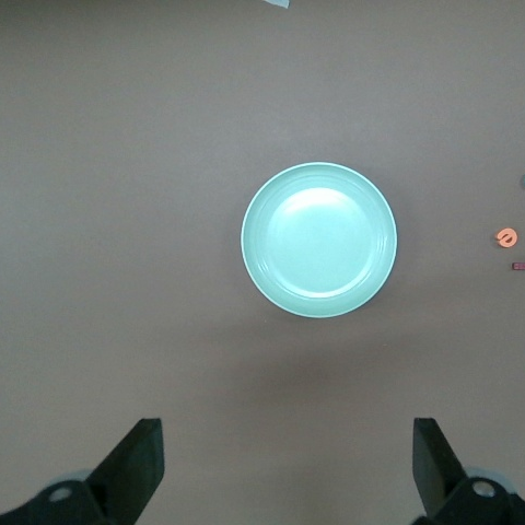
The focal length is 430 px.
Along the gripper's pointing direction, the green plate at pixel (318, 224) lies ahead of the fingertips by 15.8 in.
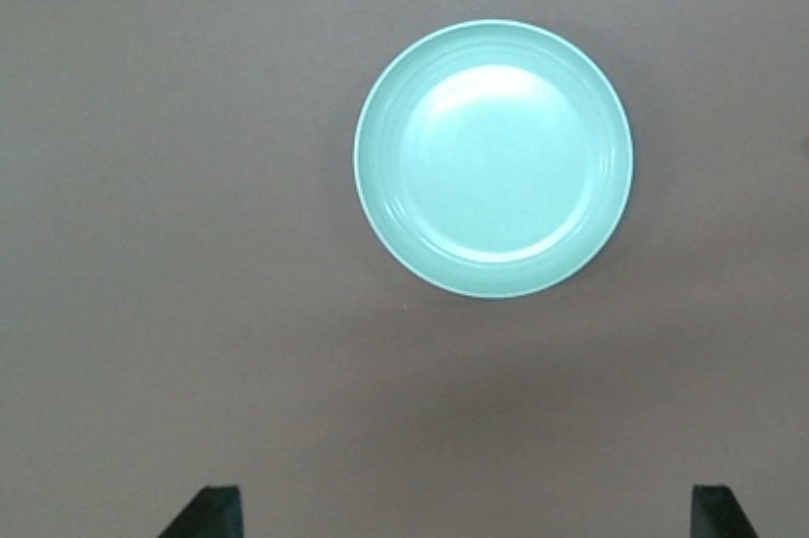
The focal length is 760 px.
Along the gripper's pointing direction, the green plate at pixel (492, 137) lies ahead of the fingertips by 15.8 in.
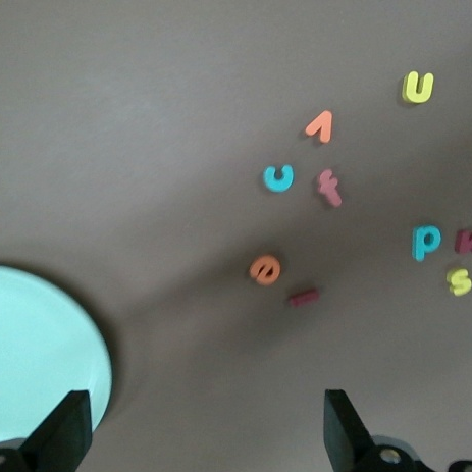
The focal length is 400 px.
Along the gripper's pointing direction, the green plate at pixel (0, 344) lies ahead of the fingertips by 7.0 in.
